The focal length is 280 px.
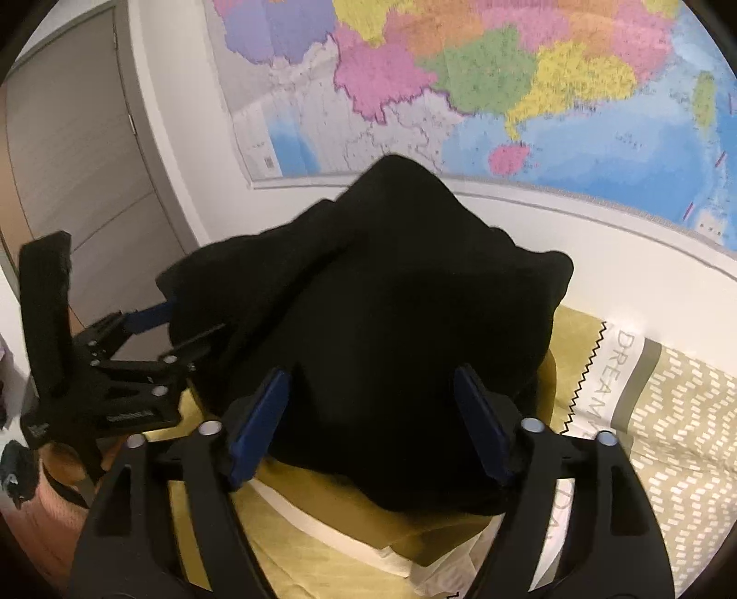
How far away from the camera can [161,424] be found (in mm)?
94

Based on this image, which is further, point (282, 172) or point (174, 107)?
point (174, 107)

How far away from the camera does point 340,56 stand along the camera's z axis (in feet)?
0.725

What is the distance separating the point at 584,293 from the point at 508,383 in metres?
0.172

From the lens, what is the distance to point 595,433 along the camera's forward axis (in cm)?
15.8

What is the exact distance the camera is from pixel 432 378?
0.357ft

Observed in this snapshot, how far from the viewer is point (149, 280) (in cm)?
98.1

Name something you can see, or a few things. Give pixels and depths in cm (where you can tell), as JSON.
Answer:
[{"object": "garment", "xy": [392, 300], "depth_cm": 13.0}, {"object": "grey door", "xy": [69, 161]}]

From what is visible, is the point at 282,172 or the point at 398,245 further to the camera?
the point at 282,172

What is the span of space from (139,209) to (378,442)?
1.302 meters

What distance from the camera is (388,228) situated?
0.567 feet

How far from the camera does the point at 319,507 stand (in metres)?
0.114

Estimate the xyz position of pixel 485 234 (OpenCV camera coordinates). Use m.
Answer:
(0.087, -0.046, 0.196)

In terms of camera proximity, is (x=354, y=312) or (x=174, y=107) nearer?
(x=354, y=312)

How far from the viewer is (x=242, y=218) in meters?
0.666

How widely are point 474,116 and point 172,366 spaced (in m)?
0.268

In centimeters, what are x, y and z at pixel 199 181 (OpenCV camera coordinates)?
(-57.5, -38.9, 79.0)

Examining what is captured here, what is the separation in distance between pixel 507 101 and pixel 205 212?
3.480ft
